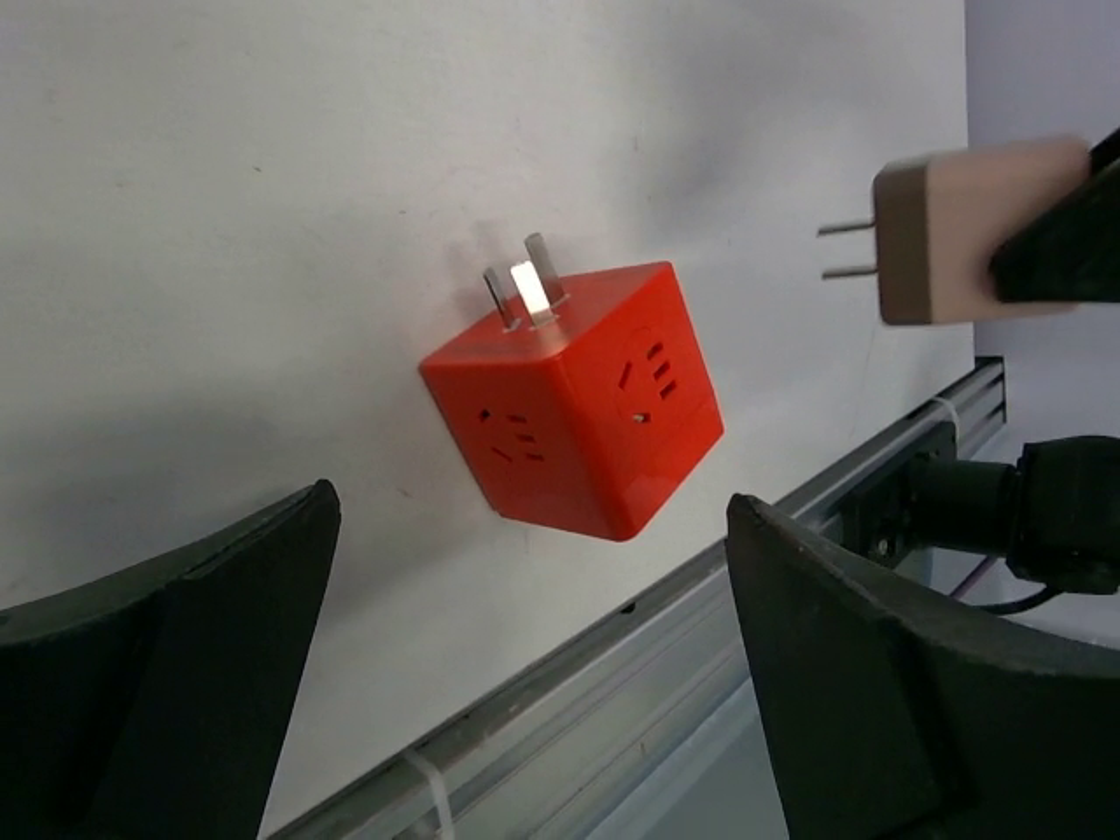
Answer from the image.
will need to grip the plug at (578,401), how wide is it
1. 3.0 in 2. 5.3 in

1

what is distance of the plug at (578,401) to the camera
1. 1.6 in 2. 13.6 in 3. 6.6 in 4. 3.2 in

3

